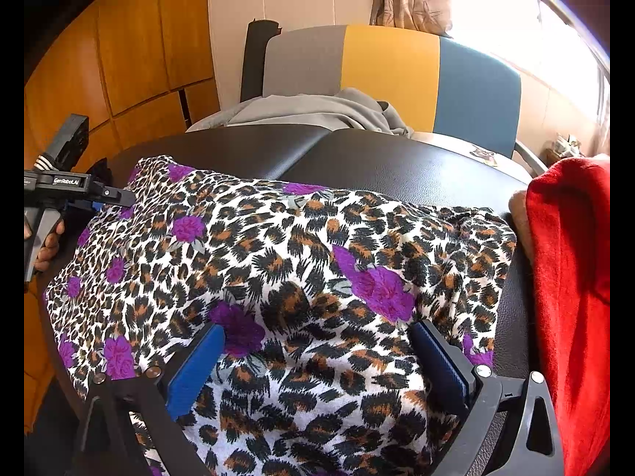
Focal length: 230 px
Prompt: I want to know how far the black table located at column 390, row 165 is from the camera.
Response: Around 11.3 in.

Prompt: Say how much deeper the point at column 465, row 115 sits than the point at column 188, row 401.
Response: Looks like 22.1 in.

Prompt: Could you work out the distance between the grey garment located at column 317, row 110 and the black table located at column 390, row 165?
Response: Looks like 20.0 in.

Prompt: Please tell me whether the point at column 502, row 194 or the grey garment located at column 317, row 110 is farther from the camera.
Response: The grey garment located at column 317, row 110 sits farther back.

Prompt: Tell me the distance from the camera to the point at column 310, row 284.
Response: Close to 4.6 in.

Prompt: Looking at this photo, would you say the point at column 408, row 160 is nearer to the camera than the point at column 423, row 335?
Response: no

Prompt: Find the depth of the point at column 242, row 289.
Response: Roughly 4.6 in from the viewpoint.

